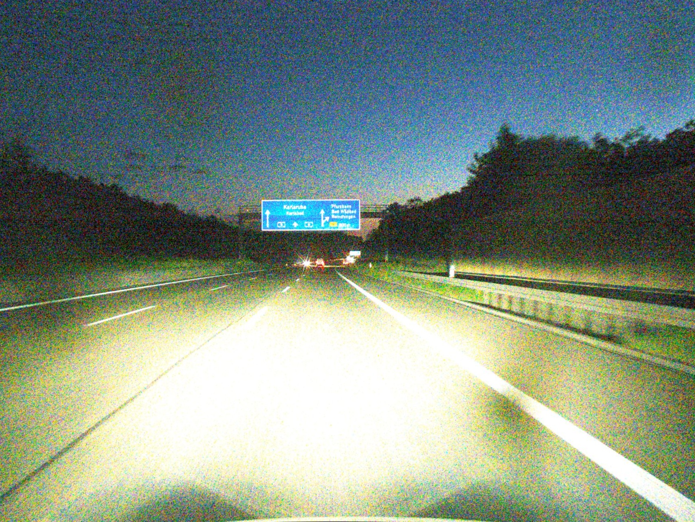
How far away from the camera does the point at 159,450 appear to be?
565cm

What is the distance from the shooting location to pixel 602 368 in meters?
10.4

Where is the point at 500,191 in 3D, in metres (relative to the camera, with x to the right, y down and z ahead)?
(10.05, -4.38, 46.35)

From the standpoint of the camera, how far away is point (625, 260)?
17981 millimetres

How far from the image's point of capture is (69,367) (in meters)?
9.75

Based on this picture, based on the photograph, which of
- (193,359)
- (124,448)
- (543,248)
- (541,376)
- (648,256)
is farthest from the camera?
(543,248)

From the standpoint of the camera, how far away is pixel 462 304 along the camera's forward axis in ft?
82.7

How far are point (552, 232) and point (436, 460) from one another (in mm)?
19072

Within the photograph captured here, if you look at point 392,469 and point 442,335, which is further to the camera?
point 442,335

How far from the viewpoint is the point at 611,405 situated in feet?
25.6

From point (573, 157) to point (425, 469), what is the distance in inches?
1730

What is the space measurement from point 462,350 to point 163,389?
5.88 meters

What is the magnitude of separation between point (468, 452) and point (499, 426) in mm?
961

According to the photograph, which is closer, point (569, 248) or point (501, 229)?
point (569, 248)

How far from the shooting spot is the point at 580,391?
28.1 feet

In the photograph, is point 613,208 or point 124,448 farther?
point 613,208

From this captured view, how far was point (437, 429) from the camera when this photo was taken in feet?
21.4

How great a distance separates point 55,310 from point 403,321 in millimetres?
9948

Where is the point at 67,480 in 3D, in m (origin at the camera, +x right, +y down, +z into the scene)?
(-1.94, 1.45, 4.84)

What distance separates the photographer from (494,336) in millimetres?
14605

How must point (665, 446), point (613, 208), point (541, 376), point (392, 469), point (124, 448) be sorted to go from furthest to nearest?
point (613, 208)
point (541, 376)
point (665, 446)
point (124, 448)
point (392, 469)

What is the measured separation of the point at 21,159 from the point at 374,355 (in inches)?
3022

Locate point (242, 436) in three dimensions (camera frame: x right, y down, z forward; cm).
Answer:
(-92, 147, 616)
